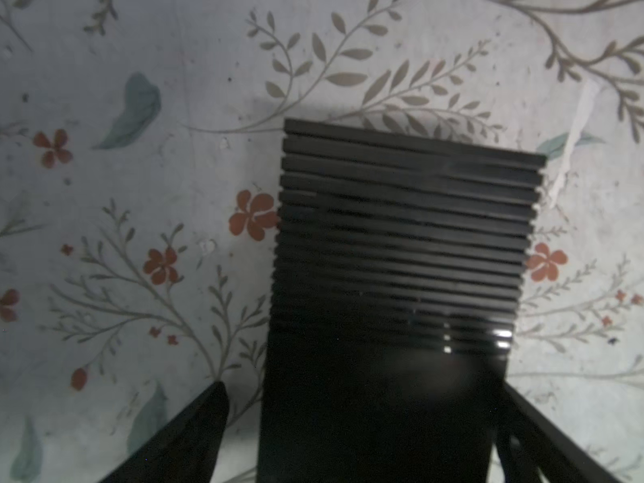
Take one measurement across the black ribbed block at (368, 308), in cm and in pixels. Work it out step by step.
True size ≈ 6.5 cm
Edge pixels: (270, 300), (515, 320)
Size in pixels = √((515 - 270)² + (320 - 300)²) = 246 px
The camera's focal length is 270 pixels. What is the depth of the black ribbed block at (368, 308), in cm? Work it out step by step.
Distance = focal length × true size / size in pixels = 270 × 6.5 / 246 = 7.1 cm
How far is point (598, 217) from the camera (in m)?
0.097
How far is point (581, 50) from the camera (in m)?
0.091
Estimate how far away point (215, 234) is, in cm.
9.4
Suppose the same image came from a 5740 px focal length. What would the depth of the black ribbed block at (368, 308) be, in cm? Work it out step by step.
Distance = focal length × true size / size in pixels = 5740 × 6.5 / 246 = 151.7 cm
